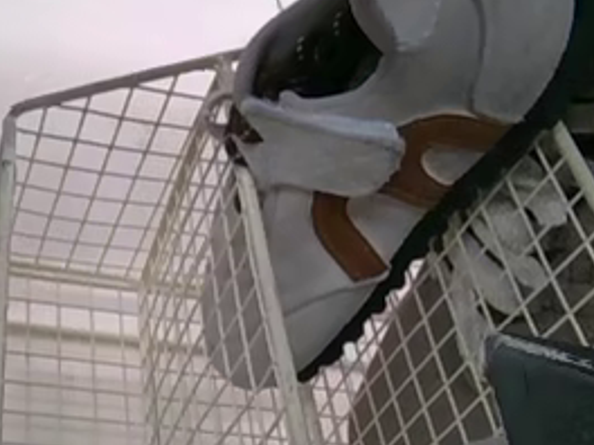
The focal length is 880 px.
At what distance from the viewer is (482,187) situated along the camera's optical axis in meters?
0.248

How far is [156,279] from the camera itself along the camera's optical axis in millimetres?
391

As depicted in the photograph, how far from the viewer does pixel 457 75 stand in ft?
0.747

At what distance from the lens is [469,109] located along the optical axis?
0.233 metres

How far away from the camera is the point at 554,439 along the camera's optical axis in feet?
0.306

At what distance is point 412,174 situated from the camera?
24.4 centimetres

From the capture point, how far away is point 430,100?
23.0 cm

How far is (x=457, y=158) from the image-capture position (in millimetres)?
241

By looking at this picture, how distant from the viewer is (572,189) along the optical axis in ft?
0.794

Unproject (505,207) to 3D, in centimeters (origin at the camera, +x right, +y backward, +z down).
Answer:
(5.5, -25.2, -0.3)

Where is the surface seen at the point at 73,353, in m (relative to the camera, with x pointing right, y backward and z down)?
(-0.097, -0.366, 0.056)

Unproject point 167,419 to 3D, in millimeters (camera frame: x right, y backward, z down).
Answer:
(-54, -358, 82)
